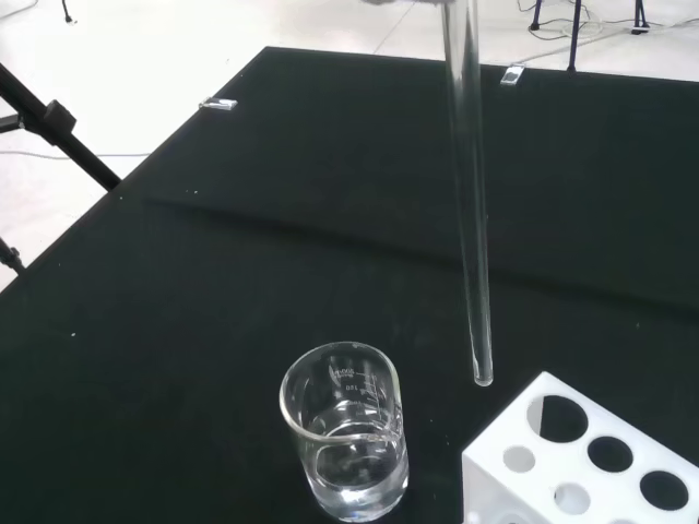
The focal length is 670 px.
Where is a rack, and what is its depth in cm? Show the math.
Position in the image: (590, 454)
Edge pixels: (466, 448), (666, 448)
Size in the image = 666 - 466 = 200 px
Real size ≈ 9.5 cm
Distance from the camera = focal length × real size / size in the image = 670 × 9.5 / 200 = 31.8 cm
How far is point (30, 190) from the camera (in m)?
1.974
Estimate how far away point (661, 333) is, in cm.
48.3
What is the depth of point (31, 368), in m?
0.541
